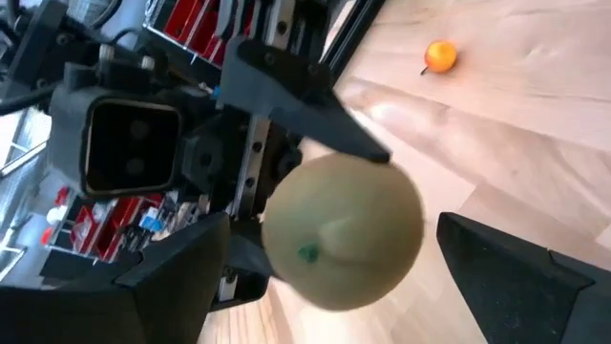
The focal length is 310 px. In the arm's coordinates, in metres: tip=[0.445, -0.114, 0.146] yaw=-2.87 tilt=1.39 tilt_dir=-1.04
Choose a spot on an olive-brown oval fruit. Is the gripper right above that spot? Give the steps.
Olive-brown oval fruit: pixel (345, 223)
Spot straight below the gripper: (336, 229)
Error right in the image ≈ 0.015 m
Error up in the image ≈ -0.013 m
Image right, in the arm's axes = (cos(yaw), sin(yaw)) = (cos(-2.87), sin(-2.87)) = (-0.963, -0.268)
Image up, in the arm's axes = (-sin(yaw), cos(yaw)) = (0.268, -0.963)
Move = error right × image right + error up × image up = 0.015 × (-0.963, -0.268) + (-0.013) × (0.268, -0.963) = (-0.018, 0.008) m
Target = tip + move = (0.445, -0.114) + (-0.018, 0.008) = (0.427, -0.106) m
Length of the move = √((-0.018)² + 0.008²) = 0.01970 m
Lined up (within 0.02 m)? 0.01970 < 0.02, so yes
